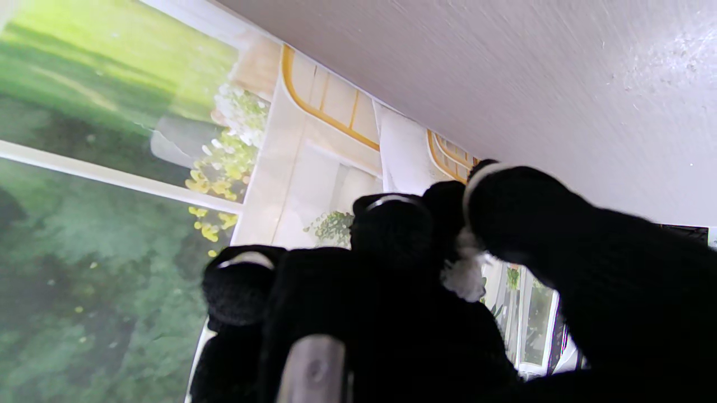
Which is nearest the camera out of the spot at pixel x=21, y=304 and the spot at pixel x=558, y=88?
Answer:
The spot at pixel x=21, y=304.
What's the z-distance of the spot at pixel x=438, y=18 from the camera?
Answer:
27.1cm.
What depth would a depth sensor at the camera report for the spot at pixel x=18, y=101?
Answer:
22.9cm.
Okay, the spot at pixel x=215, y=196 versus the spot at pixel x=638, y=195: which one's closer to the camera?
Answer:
The spot at pixel x=215, y=196.
